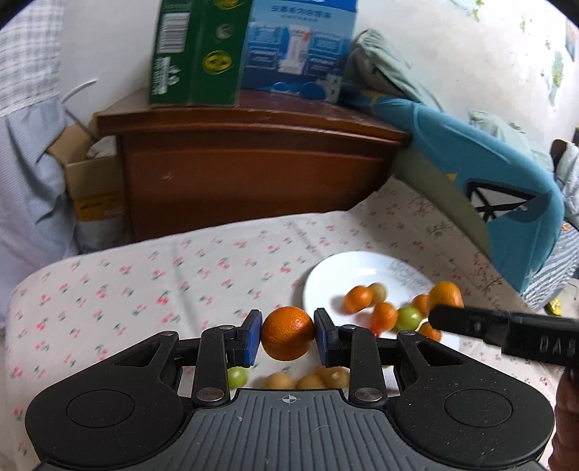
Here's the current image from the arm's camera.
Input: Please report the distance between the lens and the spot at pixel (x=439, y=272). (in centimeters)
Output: 37.5
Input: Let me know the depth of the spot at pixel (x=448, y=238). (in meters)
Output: 0.364
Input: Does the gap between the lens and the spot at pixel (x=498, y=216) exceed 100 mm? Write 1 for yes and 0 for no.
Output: 1
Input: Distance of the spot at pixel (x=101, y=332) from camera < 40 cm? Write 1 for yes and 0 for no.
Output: 1
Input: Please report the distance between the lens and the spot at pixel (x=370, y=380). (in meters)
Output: 0.066
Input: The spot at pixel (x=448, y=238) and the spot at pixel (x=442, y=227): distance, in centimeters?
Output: 2.0
